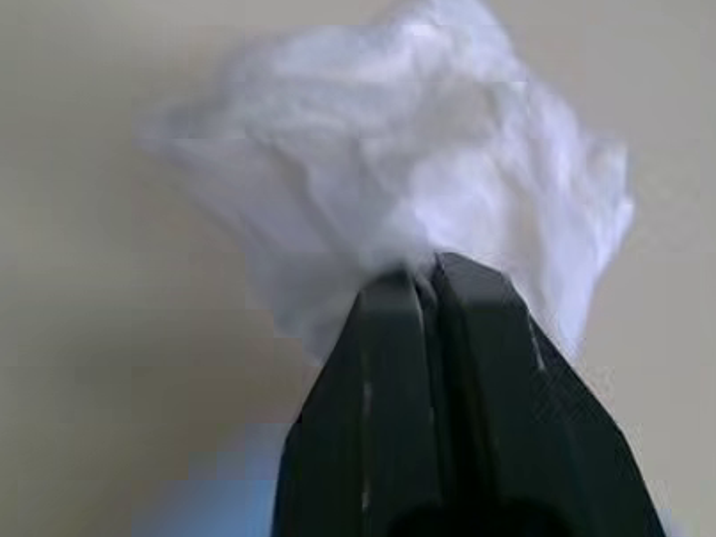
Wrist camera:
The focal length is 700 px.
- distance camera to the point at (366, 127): 107 mm
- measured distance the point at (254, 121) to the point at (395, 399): 56 mm
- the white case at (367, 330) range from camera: not in this picture
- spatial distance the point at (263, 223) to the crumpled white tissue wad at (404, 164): 23 mm
